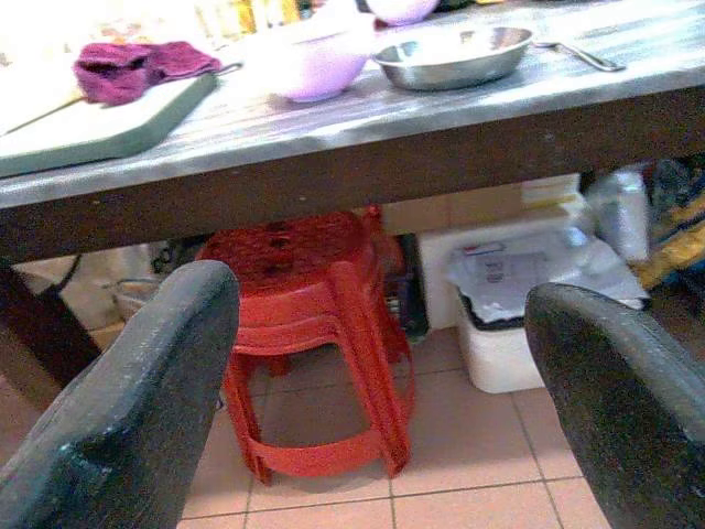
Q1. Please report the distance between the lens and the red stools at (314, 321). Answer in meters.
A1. 0.660 meters

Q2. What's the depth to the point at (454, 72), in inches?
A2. 15.3 inches

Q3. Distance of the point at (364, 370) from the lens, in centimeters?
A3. 73.2 centimeters

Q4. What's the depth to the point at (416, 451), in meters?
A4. 0.911 meters

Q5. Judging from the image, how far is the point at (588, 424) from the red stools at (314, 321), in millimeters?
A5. 595 millimeters

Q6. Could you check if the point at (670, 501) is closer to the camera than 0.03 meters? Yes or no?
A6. no

